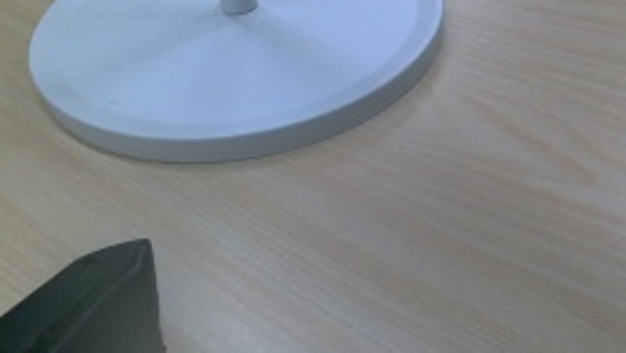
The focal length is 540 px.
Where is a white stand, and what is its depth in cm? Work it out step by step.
Position in the image: (202, 63)
Endpoints: (33, 44), (438, 44)
Apparent size = 438 − 33 = 405 px
Actual size ≈ 19.7 cm
Distance = focal length × actual size / apparent size = 540 × 19.7 / 405 = 26.3 cm
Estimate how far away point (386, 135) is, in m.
0.221
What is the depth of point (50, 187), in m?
0.214
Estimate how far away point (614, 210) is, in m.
0.189
